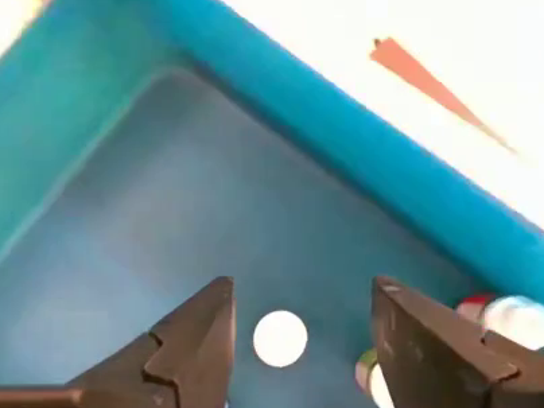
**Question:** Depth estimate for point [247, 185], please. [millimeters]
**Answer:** 193 millimeters

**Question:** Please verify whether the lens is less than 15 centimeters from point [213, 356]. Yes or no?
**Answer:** Yes

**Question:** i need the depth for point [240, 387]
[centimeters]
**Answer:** 17.8 centimeters

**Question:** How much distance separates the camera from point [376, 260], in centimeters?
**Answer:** 18.5 centimeters

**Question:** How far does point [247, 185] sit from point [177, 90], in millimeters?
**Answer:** 55 millimeters

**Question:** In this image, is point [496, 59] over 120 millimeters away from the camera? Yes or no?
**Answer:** Yes

